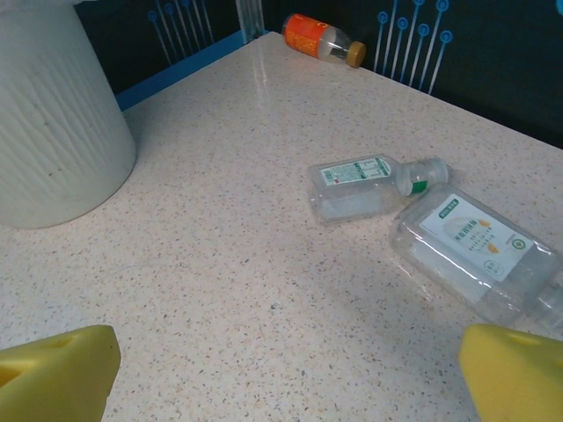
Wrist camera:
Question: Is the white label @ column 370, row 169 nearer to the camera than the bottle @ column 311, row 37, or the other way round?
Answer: white label

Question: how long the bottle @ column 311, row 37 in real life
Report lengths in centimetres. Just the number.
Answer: 16.0

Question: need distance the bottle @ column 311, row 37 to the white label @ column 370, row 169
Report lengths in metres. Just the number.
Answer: 0.352

